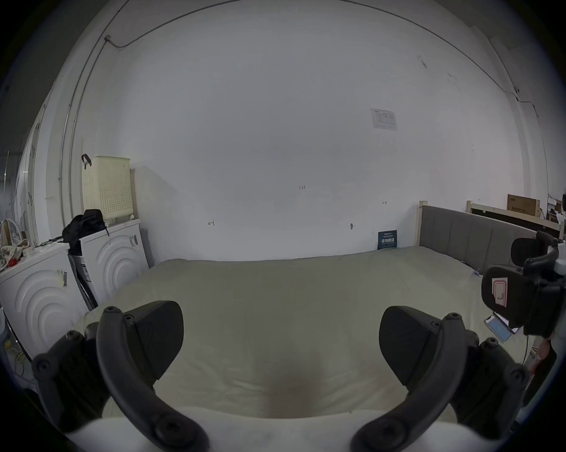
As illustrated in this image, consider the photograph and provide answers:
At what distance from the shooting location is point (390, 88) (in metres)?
0.94

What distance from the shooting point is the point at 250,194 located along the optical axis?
44.14 inches

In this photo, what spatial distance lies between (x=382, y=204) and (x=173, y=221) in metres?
1.54

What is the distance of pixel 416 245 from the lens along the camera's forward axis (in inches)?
44.52

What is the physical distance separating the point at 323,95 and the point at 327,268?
1.16 meters

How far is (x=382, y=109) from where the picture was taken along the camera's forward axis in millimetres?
991

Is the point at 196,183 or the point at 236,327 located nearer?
the point at 236,327

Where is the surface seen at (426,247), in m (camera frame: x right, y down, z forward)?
(1.040, 0.157, 0.990)

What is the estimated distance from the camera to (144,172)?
1075mm

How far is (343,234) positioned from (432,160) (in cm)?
103.9

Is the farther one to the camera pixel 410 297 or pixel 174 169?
pixel 174 169

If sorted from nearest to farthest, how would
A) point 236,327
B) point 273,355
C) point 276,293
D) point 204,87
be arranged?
point 273,355
point 236,327
point 276,293
point 204,87

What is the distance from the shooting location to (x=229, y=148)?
41.65 inches

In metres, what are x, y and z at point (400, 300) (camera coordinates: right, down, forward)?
(0.470, 0.300, 0.563)

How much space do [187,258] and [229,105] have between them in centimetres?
116.8

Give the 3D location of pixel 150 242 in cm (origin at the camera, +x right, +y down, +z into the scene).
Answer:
(-110.0, 13.8, 118.8)

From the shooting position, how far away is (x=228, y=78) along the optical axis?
93.7 cm

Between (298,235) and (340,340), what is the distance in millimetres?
788

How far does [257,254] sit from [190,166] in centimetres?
78.3

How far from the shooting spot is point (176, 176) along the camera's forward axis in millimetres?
1089

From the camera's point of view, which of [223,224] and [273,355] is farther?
[223,224]

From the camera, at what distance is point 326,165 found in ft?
3.56

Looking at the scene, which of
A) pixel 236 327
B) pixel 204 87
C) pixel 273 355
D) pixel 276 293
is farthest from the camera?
pixel 204 87
